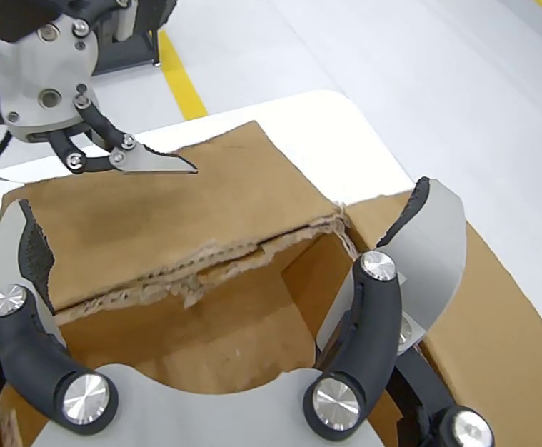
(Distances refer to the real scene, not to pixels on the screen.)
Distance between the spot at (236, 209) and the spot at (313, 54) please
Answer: approx 148cm
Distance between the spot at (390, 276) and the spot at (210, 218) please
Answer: approx 16cm
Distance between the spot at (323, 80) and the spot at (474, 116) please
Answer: approx 69cm
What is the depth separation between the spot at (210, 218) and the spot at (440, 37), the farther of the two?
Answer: The spot at (440, 37) is farther by 148cm.
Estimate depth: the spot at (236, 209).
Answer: It's about 24cm away.
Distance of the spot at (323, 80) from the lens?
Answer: That's 144cm.
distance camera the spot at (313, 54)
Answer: I'd say 150cm.
